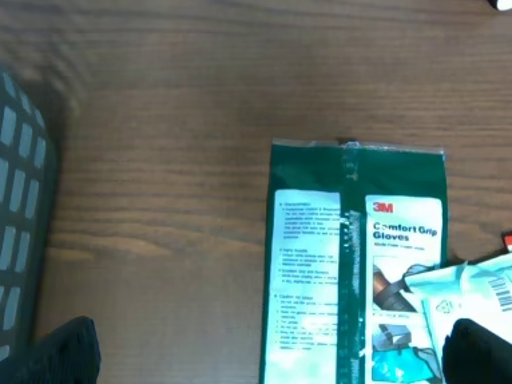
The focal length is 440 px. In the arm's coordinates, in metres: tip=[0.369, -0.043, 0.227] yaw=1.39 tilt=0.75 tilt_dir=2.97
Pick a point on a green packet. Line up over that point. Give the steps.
Green packet: pixel (358, 214)
Spot straight below the gripper: (266, 326)
Error right in the picture ≈ 0.069 m
Error up in the picture ≈ 0.082 m
Picture right, in the arm's axes = (cos(yaw), sin(yaw)) = (cos(1.39), sin(1.39)) = (0.180, 0.984)
Picture up, in the arm's axes = (-sin(yaw), cos(yaw)) = (-0.984, 0.180)
Move = error right × picture right + error up × picture up = 0.069 × (0.180, 0.984) + 0.082 × (-0.984, 0.180) = (-0.068, 0.083) m
Target = tip + move = (0.369, -0.043) + (-0.068, 0.083) = (0.301, 0.040) m
Distance to move = √((-0.068)² + 0.083²) = 0.107 m
Lined up already (within 0.02 m)? 0.107 ≥ 0.02, so no
